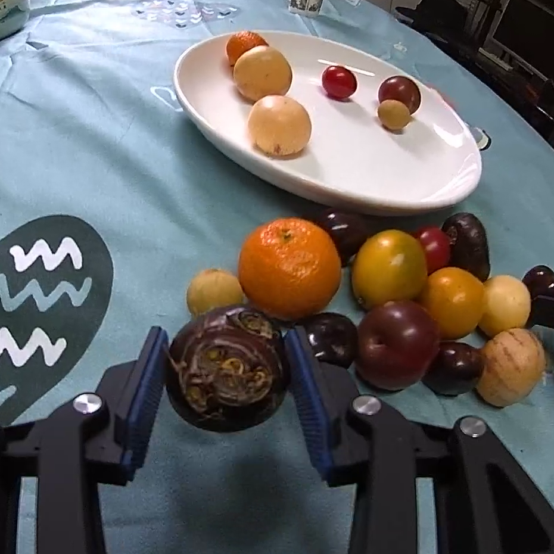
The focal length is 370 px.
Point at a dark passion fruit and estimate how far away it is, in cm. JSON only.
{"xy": [227, 380], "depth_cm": 10.3}
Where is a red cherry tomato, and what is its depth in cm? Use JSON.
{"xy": [339, 82], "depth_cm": 29.4}
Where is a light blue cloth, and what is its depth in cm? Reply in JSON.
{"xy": [55, 123], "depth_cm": 25.0}
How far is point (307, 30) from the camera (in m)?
0.45
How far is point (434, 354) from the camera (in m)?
0.14
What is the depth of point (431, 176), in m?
0.25
